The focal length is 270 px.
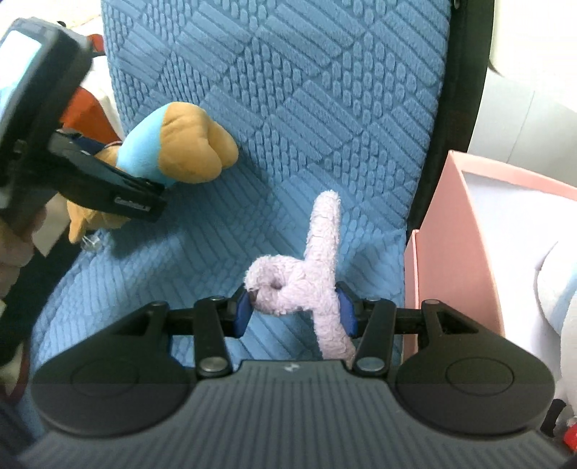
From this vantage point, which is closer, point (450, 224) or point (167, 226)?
point (450, 224)

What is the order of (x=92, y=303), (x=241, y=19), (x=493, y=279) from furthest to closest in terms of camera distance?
(x=92, y=303), (x=241, y=19), (x=493, y=279)

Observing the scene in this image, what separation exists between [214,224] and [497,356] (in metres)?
0.25

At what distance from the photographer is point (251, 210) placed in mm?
269

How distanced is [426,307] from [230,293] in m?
0.16

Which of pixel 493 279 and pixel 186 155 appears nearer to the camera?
pixel 493 279

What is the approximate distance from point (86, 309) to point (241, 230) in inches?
7.28

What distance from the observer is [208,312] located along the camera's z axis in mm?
85

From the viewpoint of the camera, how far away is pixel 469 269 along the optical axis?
0.11m

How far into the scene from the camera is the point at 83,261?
0.23m

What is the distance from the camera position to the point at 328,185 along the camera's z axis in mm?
255

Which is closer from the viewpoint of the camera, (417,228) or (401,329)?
(401,329)

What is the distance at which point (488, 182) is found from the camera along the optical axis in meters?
0.16

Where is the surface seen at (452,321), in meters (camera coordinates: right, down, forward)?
(0.053, 0.033, 0.076)

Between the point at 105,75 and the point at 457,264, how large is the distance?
0.47 m

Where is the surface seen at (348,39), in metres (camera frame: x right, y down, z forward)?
(0.038, -0.134, 0.157)

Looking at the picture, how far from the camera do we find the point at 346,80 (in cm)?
18.3

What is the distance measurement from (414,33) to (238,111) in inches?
6.64

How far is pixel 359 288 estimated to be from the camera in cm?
21.2

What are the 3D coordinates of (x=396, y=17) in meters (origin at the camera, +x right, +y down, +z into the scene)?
(0.069, -0.143, 0.132)

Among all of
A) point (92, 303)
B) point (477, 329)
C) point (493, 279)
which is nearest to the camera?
point (477, 329)

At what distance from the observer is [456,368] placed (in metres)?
0.05

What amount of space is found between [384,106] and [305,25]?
8.8 cm
